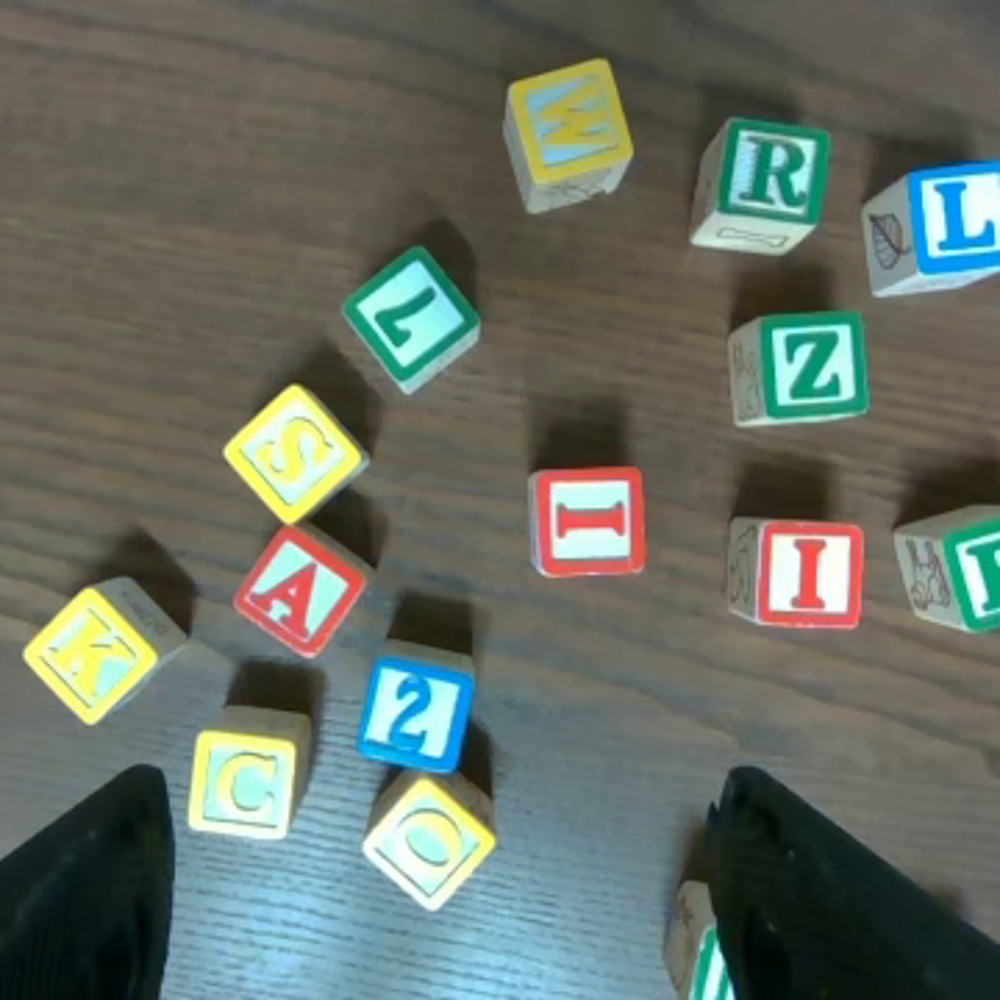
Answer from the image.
**How far is the red-bordered cube seen at (301, 593) from me, looking through this camera?**
26.1 cm.

**Any idea how wide the red-bordered cube seen at (301, 593) is?**
3.1 cm.

**Judging by the image, how wide do you think the yellow cube seen at (295, 456) is?**
3.1 cm.

